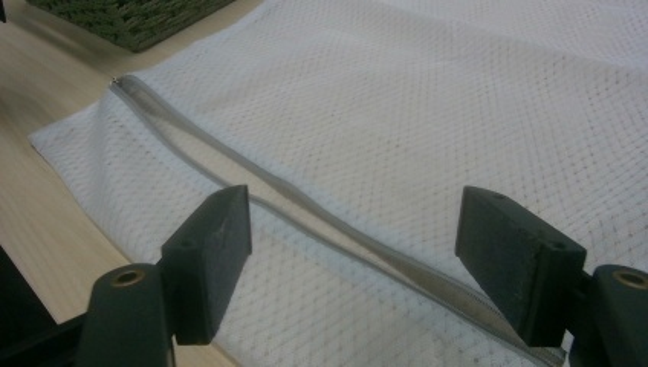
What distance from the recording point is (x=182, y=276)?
2.69 inches

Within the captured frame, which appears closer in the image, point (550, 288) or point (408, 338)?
point (550, 288)

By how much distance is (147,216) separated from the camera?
0.676 feet

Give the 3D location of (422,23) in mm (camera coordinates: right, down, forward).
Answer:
(96, -155, 322)

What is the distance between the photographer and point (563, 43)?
0.29 m

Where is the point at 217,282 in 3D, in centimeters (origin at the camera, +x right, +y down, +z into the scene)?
(-2.4, 2.2, 7.5)

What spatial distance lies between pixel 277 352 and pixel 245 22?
325 mm

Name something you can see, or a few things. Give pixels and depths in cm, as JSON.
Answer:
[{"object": "grey zipper", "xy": [318, 210], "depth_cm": 19.3}]

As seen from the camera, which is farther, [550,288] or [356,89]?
[356,89]

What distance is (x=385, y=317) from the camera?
0.505ft

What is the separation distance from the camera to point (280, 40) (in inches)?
12.54

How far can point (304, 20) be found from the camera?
340 mm

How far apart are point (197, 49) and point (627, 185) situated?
1.162 feet

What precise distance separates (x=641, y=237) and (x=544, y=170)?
0.06 metres

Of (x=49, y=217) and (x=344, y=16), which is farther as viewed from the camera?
(x=344, y=16)

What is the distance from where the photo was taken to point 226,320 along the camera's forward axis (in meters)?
0.16

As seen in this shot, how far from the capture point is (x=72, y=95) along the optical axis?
11.49 inches

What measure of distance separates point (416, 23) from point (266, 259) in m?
0.27
